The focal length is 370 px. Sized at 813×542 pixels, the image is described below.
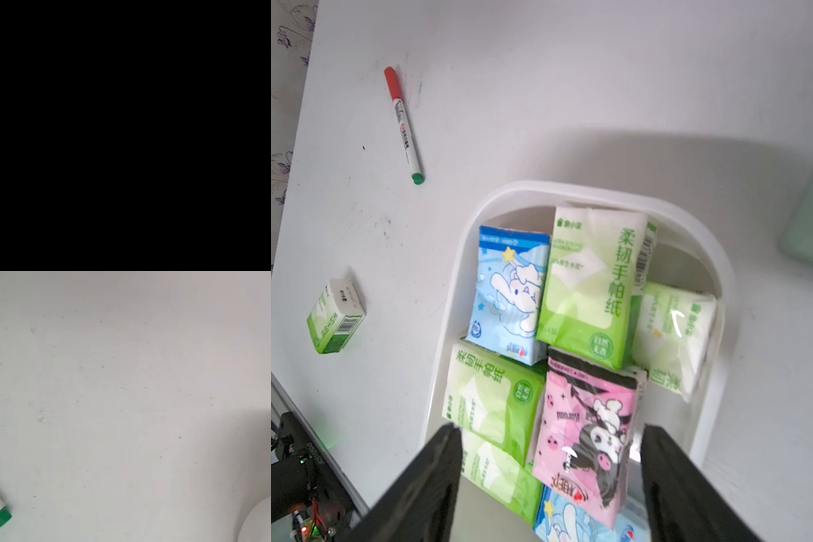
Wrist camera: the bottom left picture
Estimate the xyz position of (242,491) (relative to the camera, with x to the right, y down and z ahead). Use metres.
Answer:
(0.086, 0.064, 0.284)

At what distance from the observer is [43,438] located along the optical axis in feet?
0.854

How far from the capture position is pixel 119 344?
277 millimetres

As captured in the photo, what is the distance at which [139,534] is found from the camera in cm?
26.6

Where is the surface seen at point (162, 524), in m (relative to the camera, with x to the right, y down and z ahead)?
(0.021, 0.079, 0.269)

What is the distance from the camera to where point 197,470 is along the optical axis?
279mm

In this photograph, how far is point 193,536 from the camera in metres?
0.273

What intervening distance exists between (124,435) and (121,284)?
0.345 ft

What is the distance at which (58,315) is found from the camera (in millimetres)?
271

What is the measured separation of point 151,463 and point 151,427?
2.4 cm

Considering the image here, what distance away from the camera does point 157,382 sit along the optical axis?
280 mm

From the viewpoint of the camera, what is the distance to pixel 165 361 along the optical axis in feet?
0.928

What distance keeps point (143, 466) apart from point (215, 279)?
15.4 centimetres

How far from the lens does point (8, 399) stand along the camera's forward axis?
25.9 cm

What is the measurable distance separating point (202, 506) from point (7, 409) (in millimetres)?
147

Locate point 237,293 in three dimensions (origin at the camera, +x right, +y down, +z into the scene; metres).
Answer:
(0.087, -0.090, 0.303)

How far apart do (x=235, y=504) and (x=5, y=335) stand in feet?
0.648
